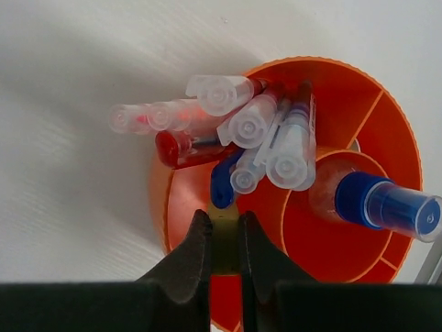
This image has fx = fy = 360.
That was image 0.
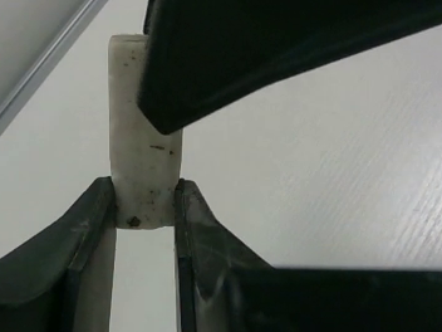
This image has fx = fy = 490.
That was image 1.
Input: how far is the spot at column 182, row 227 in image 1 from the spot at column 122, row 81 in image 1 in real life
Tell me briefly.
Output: My estimate is 0.040 m.
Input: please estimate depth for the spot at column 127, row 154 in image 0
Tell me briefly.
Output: About 0.241 m from the camera.
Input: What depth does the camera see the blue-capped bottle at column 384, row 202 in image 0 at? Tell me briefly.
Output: It's about 0.134 m away.
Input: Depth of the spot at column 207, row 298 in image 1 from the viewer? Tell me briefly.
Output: Somewhere near 0.065 m.
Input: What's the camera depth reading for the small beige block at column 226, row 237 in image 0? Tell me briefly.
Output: Somewhere near 0.122 m.
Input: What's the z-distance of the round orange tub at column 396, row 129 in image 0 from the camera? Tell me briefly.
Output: Somewhere near 0.201 m.
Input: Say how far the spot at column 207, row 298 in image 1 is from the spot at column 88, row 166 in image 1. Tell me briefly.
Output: I'd say 0.448 m.
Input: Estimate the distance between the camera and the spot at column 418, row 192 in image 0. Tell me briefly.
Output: Its depth is about 0.127 m.
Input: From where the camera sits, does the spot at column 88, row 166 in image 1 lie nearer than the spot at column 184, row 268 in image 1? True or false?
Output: false
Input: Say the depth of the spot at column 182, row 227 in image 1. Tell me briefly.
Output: Roughly 0.110 m from the viewpoint.
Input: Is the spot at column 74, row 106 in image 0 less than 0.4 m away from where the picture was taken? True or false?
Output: true
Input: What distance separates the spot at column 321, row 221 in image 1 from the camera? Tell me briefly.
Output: It's roughly 0.408 m from the lens.
